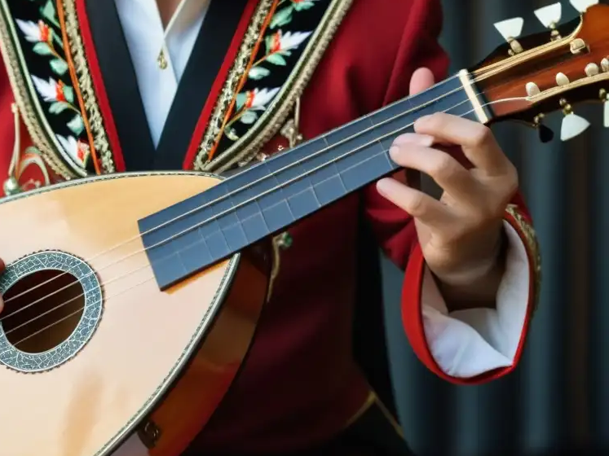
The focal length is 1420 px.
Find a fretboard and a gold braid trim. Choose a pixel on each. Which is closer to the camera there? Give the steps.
Fretboard: pixel (287, 186), depth ≈ 104.7 cm
Gold braid trim: pixel (82, 64), depth ≈ 123.4 cm
Comparison: 104.7 < 123.4
Answer: fretboard
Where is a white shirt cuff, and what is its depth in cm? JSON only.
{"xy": [478, 325], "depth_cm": 117.3}
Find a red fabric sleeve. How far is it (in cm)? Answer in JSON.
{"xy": [397, 220], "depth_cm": 123.4}
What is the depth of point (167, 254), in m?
1.065
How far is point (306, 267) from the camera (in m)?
1.218
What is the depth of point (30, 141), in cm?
123.1
